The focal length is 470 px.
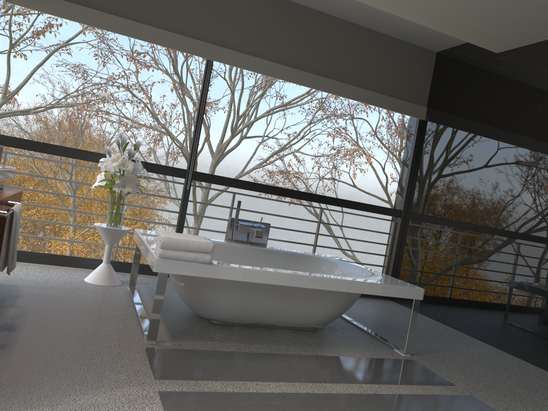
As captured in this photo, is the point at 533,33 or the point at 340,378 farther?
the point at 533,33

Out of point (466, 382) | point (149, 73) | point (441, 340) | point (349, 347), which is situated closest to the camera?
point (466, 382)

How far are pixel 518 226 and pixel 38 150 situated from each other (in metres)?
4.30

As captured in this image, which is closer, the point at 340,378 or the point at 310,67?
the point at 340,378

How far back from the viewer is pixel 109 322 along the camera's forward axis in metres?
3.01

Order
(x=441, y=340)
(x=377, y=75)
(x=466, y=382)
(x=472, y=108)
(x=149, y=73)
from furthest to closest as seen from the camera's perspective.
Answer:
(x=149, y=73), (x=377, y=75), (x=472, y=108), (x=441, y=340), (x=466, y=382)

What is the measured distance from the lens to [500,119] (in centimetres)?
457

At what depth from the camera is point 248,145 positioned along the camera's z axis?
6.59m

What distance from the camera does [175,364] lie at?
253cm

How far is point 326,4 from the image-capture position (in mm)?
4839

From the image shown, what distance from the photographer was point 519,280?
13.4 ft

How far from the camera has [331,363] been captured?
300 centimetres

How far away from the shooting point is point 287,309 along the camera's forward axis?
134 inches

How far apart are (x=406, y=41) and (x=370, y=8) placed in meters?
0.91

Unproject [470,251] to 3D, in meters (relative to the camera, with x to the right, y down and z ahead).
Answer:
(1.93, 0.50, 4.65)

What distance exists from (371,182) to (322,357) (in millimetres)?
4771

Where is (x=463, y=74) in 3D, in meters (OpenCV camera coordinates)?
(2.06, -1.37, 5.15)

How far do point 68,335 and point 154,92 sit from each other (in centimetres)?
430

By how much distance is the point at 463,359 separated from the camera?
363cm

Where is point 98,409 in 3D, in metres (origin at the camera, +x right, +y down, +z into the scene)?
(-0.71, 0.84, 1.92)

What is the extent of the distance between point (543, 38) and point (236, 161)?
3.81 metres

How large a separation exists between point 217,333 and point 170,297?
35.0 inches

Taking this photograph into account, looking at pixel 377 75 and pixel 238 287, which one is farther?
pixel 377 75
